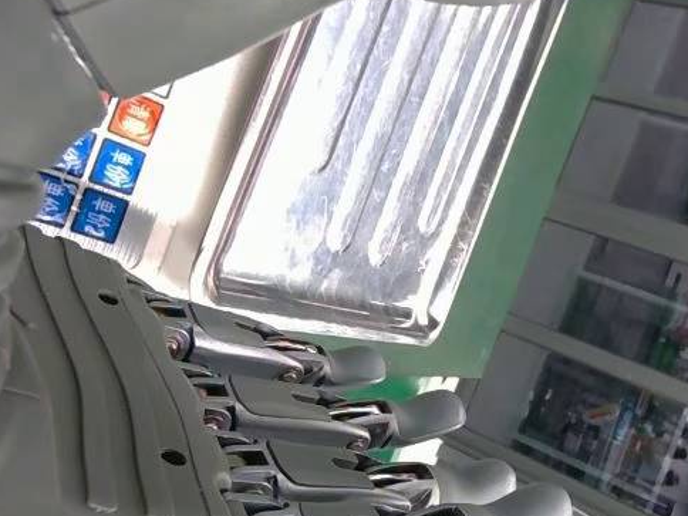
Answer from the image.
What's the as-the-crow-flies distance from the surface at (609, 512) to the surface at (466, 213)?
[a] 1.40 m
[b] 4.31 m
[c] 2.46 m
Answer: c
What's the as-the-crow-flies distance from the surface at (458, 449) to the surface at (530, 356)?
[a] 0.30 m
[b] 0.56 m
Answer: b
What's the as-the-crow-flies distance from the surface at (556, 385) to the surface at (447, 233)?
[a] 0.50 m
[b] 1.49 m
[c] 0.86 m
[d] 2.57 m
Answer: d
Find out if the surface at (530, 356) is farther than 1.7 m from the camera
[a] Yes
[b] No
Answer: a
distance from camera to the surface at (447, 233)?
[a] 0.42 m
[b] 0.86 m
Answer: a
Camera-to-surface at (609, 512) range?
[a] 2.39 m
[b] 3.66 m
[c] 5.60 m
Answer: a
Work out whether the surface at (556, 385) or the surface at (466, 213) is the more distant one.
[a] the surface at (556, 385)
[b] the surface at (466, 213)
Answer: a
